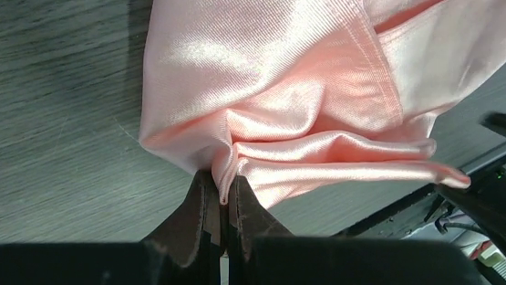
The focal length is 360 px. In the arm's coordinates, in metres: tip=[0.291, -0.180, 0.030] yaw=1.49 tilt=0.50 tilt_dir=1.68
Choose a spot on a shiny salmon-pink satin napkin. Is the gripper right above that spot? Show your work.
Shiny salmon-pink satin napkin: pixel (314, 39)
Spot straight below the gripper: (202, 147)
Offset right in the image ≈ 0.045 m
Offset up in the image ≈ 0.047 m
Image right, in the arm's axes = (cos(yaw), sin(yaw)) = (cos(1.49), sin(1.49)) = (0.081, 0.997)
Image up, in the arm's axes = (-sin(yaw), cos(yaw)) = (-0.997, 0.081)
Move = offset right · image right + offset up · image up = 0.045 · (0.081, 0.997) + 0.047 · (-0.997, 0.081) = (-0.043, 0.049) m
New position = tip + move = (0.291, -0.180) + (-0.043, 0.049) = (0.248, -0.131) m
Length of the move = √((-0.043)² + 0.049²) = 0.065 m
Lined up (within 0.02 m)? 0.065 ≥ 0.02, so no
